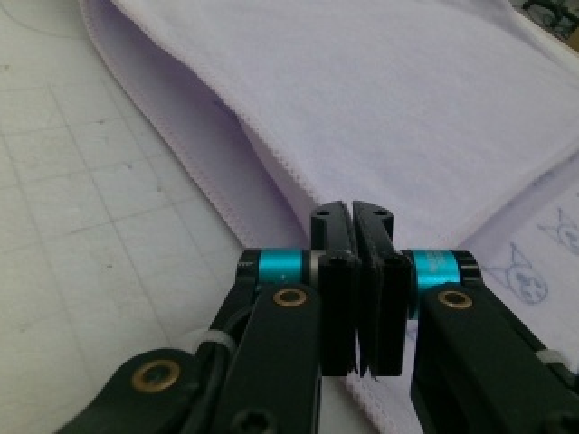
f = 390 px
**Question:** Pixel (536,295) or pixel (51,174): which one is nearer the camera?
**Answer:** Pixel (51,174).

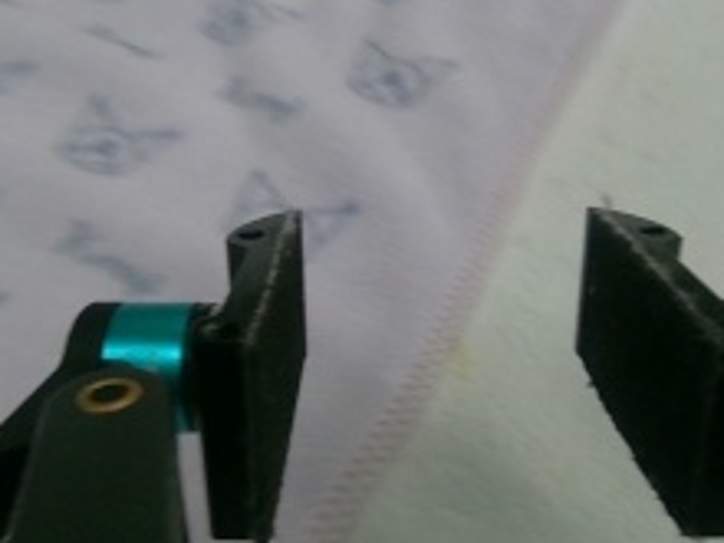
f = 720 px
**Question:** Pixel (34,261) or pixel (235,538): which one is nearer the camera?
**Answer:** Pixel (235,538).

